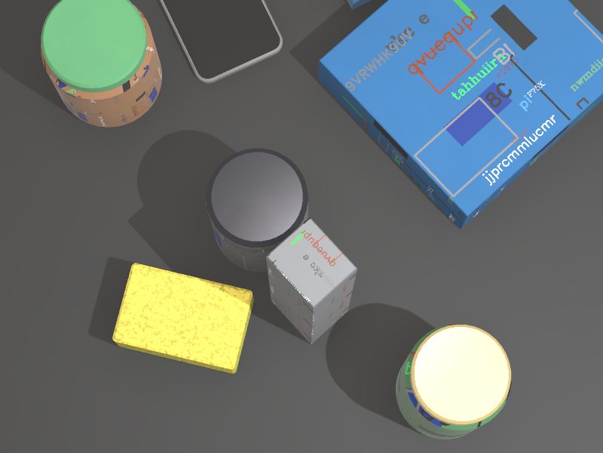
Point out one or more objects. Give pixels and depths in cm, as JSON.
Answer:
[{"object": "box", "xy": [310, 280], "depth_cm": 96.2}, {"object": "jar", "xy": [453, 381], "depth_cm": 101.3}]

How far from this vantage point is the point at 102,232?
116.6cm

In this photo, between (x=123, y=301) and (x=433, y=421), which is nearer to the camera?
(x=433, y=421)

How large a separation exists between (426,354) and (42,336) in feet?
1.044

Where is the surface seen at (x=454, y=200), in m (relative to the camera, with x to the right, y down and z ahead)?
(0.116, -0.020, 1.119)

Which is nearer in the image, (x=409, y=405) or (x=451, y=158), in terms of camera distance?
(x=409, y=405)

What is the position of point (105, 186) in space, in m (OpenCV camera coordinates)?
(-0.156, -0.032, 1.174)

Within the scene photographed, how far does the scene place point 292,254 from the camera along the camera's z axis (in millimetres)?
965

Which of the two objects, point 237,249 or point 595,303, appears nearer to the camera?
point 237,249

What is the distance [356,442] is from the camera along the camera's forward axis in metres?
1.133

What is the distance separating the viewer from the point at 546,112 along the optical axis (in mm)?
1134

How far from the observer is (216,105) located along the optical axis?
46.75 inches

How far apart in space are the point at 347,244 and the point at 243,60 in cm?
17.1

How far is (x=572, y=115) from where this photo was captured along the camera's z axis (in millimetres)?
1133

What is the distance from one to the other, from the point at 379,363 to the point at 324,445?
0.252 feet

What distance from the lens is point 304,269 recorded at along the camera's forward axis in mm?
964

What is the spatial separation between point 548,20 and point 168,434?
0.437 metres

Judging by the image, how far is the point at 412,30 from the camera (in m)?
1.147
